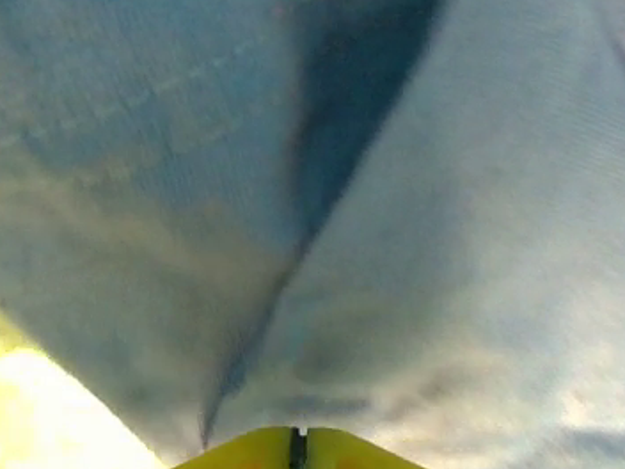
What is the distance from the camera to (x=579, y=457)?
0.419 ft

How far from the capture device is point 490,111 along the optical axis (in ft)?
0.32

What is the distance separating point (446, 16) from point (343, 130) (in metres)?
0.02

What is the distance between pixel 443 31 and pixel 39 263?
0.193ft

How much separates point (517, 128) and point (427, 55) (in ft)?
0.06

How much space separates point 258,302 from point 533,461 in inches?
2.43

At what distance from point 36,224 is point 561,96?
2.87 inches

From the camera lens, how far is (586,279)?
0.378ft

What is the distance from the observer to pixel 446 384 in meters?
0.11

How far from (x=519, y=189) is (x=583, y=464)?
0.06m

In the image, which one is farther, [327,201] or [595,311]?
[595,311]

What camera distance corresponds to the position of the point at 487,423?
0.383 ft

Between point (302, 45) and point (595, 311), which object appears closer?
point (302, 45)

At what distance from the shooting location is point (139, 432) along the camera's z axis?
10.3 centimetres

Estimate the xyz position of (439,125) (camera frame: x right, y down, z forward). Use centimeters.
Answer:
(1.7, -1.5, 9.6)

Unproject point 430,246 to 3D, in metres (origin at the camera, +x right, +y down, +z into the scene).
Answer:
(0.017, 0.002, 0.102)

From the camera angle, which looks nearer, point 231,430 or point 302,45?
point 302,45

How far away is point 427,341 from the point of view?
10.7 cm

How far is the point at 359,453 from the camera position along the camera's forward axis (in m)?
0.08

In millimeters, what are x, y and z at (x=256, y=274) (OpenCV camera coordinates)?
(-8, 5, 95)

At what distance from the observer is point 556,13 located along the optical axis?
0.09 m
